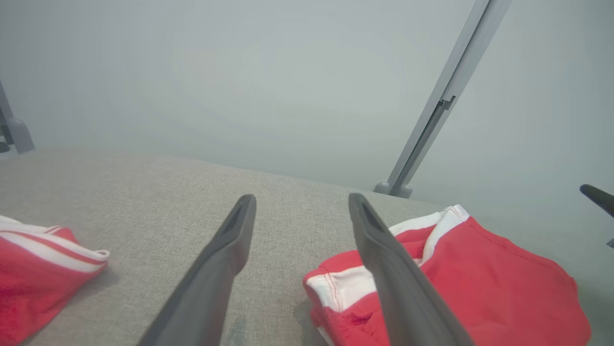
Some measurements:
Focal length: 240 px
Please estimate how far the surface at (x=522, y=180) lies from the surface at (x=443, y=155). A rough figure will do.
Straight line: 29 centimetres.
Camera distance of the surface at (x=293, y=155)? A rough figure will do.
It's about 62 centimetres away.
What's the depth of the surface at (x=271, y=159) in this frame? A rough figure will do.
Its depth is about 62 centimetres.
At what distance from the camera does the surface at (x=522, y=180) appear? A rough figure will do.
Approximately 70 centimetres.
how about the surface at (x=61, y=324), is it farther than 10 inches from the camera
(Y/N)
N.
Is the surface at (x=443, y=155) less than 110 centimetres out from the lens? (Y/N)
Y.
